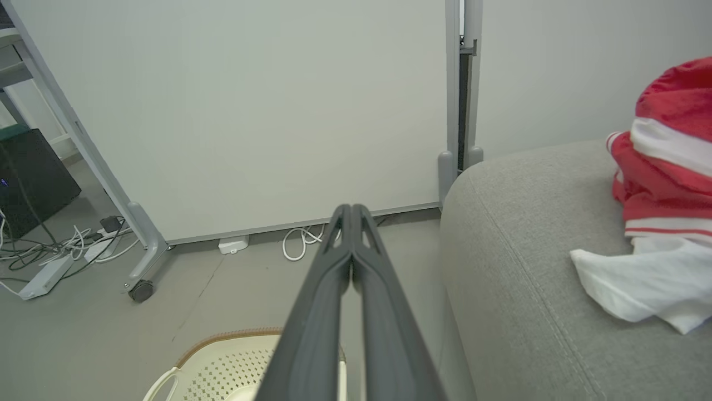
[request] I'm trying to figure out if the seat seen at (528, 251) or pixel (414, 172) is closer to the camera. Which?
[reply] seat seen at (528, 251)
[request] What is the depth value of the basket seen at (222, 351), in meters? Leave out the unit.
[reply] 0.484
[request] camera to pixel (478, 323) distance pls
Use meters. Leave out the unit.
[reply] 0.325
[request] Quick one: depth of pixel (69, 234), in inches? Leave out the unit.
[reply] 52.9
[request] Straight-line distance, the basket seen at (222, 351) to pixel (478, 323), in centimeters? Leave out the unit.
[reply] 43.8
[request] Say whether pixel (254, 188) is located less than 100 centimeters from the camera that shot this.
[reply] yes
